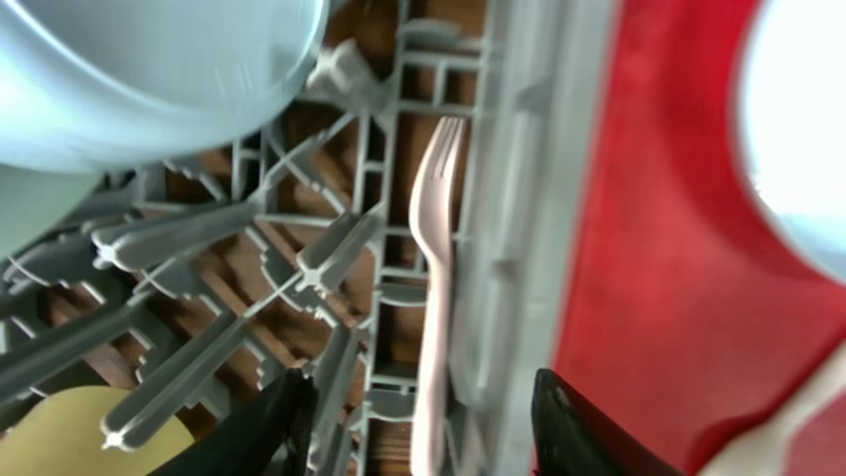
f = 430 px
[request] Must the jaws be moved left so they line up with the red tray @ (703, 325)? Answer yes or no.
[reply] no
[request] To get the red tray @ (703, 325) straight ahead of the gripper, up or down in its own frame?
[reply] down
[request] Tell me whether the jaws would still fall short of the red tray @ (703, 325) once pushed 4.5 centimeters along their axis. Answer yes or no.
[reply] yes
